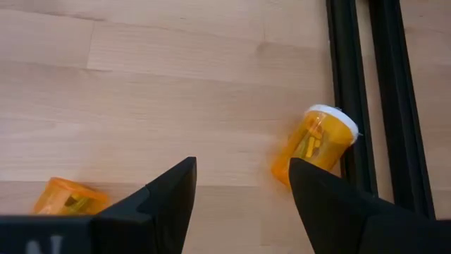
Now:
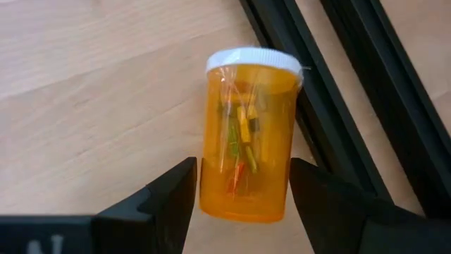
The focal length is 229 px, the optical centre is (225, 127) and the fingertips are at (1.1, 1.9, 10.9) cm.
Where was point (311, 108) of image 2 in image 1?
[352, 156]
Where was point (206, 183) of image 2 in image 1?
[280, 165]
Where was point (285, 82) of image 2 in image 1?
[344, 138]
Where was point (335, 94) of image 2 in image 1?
[370, 154]
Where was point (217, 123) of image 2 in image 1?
[298, 140]
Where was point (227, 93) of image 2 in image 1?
[314, 127]
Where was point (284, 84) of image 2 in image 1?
[343, 139]
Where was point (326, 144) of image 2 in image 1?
[353, 175]
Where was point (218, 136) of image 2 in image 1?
[296, 146]
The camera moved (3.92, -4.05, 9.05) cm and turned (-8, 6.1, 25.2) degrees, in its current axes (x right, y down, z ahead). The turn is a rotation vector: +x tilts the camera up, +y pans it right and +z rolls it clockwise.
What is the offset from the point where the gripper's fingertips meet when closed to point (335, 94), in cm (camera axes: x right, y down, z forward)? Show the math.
In image 1: (370, 154)
Lens distortion: small
Corrected for the turn = (370, 154) rotated by (8, -6.1, -25.2) degrees = (331, 66)
Disparity in y = 66 - 94 = -28 px
Pixels from centre = 66 - 127 = -61 px
Depth = (focal length * move down - pixels from centre * move ahead) / disparity = (229 * (-4.05) - (-61) * 9.05) / (-28) = (-927.45 - (-552.05)) / (-28) = -375.4 / (-28) = 13.4 cm
Right of the camera = (x - centre x) * depth / focal length = (335 - 225) * 13.4 / 229 = 6.4 cm
Down from the camera = (y - centre y) * depth / focal length = (94 - 127) * 13.4 / 229 = -1.9 cm
Offset = (right, down, depth) - fingertips = (6.4, -1.9, 13.4) - (1.1, 1.9, 10.9) = (5.3, -3.8, 2.5) cm
If I closed now, would that point be between the fingertips? no
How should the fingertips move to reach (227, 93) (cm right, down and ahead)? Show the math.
In image 1: (314, 127)
Lens distortion: small
Corrected for the turn = (314, 127) rotated by (8, -6.1, -25.2) degrees = (274, 64)
Disparity in x = 274 - 227 = 47 px
Pixels from centre = 274 - 225 = 49 px
Depth = (focal length * move right - pixels from centre * move ahead) / disparity = (229 * 3.92 - 49 * 9.05) / 47 = (897.68 - 443.45) / 47 = 454.23 / 47 = 9.7 cm
Right of the camera = (x - centre x) * depth / focal length = (227 - 225) * 9.7 / 229 = 0.1 cm
Down from the camera = (y - centre y) * depth / focal length = (93 - 127) * 9.7 / 229 = -1.4 cm
Offset = (right, down, depth) - fingertips = (0.1, -1.4, 9.7) - (1.1, 1.9, 10.9) = (-1.0, -3.3, -1.2) cm
If I closed now, would that point be between the fingertips? no
